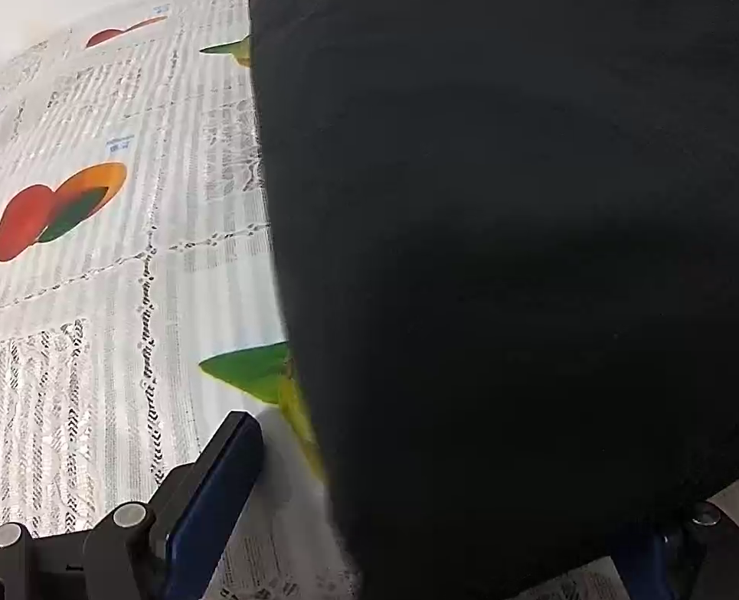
[INFO] depth at the point at (49, 420): 5.3 inches.
[INFO] depth at the fruit-print tablecloth at pixel (38, 314): 6.4 inches.
[INFO] depth at the point at (106, 359): 5.9 inches.
[INFO] depth at the point at (128, 438): 5.2 inches.
[INFO] depth at the point at (305, 591): 4.1 inches.
[INFO] depth at the point at (194, 351): 5.9 inches.
